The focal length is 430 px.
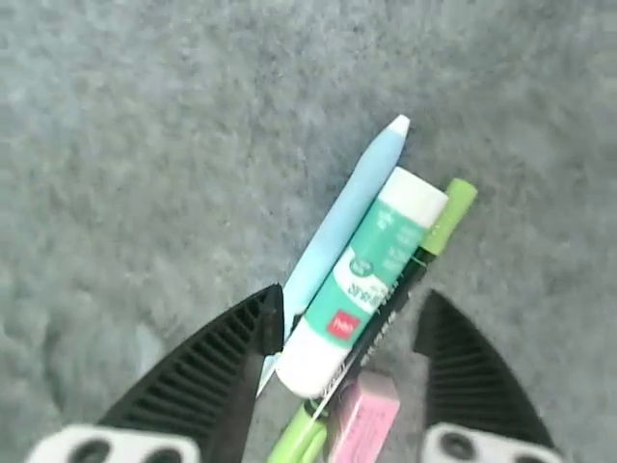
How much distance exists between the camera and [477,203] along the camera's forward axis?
5.83 inches

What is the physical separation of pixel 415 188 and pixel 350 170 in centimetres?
2.5

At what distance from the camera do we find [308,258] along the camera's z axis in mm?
144

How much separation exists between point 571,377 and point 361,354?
8.0 centimetres

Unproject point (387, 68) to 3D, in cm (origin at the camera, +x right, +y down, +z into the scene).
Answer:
(2.2, -5.3, 14.0)

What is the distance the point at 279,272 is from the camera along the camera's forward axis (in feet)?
0.507

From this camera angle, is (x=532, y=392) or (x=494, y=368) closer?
(x=494, y=368)

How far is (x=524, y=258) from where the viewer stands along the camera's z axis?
0.499 ft

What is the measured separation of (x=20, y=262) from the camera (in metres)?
0.155

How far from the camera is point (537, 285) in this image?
0.154 metres

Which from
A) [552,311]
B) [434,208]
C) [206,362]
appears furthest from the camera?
[552,311]

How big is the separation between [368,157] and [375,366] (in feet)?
0.254

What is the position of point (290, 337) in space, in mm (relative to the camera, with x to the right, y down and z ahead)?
(-9, 36, 148)

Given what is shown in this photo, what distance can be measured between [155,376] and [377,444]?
9.7 centimetres

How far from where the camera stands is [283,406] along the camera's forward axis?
16.7cm

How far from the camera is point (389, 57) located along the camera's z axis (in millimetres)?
139

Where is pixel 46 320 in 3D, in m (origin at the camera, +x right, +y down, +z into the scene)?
(-0.099, 0.032, 0.160)

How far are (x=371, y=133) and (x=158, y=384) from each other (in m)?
0.098

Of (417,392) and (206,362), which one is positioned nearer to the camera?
(206,362)

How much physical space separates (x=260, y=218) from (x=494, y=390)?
3.56 inches

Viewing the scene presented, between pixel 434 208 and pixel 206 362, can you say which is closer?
pixel 206 362

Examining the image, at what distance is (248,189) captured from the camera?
0.148 m

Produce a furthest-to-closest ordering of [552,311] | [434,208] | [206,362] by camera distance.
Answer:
1. [552,311]
2. [434,208]
3. [206,362]
